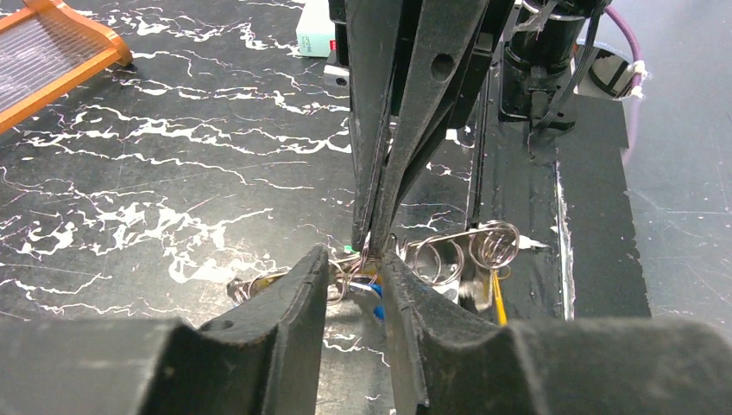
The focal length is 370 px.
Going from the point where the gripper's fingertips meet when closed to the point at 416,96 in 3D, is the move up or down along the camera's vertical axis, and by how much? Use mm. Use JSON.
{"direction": "up", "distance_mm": 60}

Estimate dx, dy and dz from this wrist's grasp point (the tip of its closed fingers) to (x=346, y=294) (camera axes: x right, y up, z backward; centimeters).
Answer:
(-0.7, -4.1, -11.6)

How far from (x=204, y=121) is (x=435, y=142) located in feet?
0.89

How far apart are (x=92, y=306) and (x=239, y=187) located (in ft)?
0.46

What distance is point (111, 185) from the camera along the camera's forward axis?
33.1 cm

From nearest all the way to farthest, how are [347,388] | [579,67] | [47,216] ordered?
[347,388] → [47,216] → [579,67]

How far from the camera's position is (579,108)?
0.36m

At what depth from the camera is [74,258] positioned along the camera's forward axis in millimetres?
291

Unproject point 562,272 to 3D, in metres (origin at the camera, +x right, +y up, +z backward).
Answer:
(0.148, -0.045, -0.270)

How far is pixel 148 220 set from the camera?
0.31 metres

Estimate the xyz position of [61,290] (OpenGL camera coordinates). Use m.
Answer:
(-0.224, -0.060, -0.277)

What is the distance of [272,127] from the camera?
14.26 inches

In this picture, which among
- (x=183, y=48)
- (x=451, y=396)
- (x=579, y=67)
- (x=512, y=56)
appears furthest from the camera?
(x=183, y=48)

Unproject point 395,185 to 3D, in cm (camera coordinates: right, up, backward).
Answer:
(1.5, 1.0, -15.1)

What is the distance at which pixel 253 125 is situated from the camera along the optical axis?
365mm

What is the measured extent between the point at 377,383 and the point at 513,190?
191 mm

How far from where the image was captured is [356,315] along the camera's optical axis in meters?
0.26

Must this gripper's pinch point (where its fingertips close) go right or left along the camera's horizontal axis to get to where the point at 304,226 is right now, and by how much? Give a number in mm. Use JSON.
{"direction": "left", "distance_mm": 42}

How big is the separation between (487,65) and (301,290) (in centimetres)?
12.3

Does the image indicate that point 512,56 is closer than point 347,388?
No

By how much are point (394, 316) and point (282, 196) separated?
0.789 feet

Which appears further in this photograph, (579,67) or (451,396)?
(579,67)

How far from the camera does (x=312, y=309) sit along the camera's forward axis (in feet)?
0.32

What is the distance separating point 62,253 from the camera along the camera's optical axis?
294 millimetres

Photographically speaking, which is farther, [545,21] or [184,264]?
[545,21]

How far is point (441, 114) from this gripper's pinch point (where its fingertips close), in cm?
7.3

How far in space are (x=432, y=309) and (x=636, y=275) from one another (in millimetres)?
259
